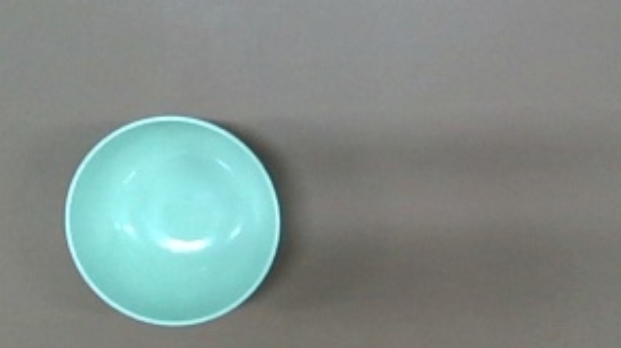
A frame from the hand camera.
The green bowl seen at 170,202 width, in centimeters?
13.6
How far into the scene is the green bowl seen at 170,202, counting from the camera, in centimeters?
56.4
